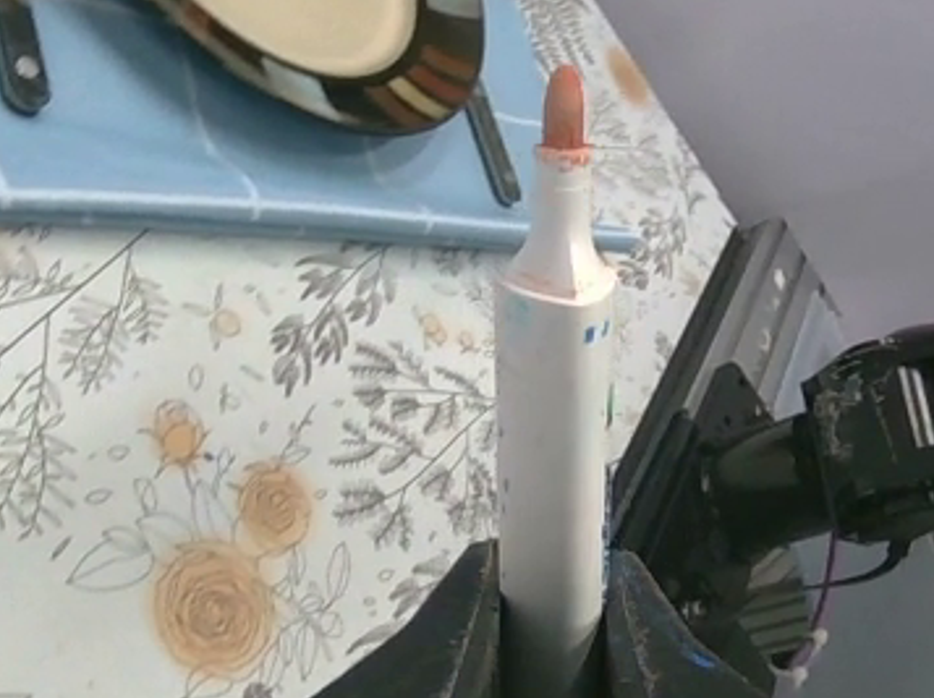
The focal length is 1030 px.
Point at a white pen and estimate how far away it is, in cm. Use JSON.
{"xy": [553, 398], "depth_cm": 10.2}
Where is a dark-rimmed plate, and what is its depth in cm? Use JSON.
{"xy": [432, 43], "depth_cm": 45.3}
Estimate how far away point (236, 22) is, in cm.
37.7
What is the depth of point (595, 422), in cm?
10.6
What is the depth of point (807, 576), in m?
0.608
